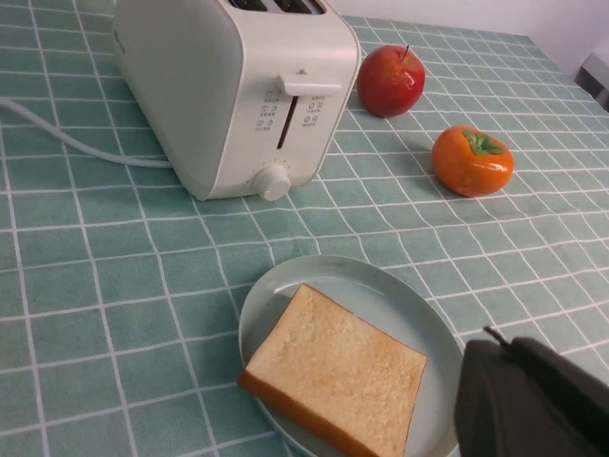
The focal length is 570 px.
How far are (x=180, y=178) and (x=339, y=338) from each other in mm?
192

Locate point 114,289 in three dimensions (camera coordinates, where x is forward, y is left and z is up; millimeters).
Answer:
(403, 135, -43)

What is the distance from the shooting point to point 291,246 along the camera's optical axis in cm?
50.7

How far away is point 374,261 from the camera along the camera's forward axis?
0.537m

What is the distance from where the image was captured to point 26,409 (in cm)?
32.5

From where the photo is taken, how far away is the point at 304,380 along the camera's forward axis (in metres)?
0.364

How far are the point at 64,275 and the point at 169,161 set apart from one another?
143mm

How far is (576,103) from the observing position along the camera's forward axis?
3.304ft

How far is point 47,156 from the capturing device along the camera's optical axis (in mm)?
461

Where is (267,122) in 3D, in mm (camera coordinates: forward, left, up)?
(445, 29, 82)

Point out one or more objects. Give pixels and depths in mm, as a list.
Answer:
- plate (375, 298): 495 mm

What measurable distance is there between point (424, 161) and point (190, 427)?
1.455ft

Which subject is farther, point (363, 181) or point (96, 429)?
point (363, 181)

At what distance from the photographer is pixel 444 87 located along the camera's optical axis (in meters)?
0.848

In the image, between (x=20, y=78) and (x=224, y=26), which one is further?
(x=20, y=78)

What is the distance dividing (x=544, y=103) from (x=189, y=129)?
70.4cm

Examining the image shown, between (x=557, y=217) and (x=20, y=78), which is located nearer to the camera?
(x=20, y=78)

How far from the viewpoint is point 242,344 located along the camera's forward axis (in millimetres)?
402
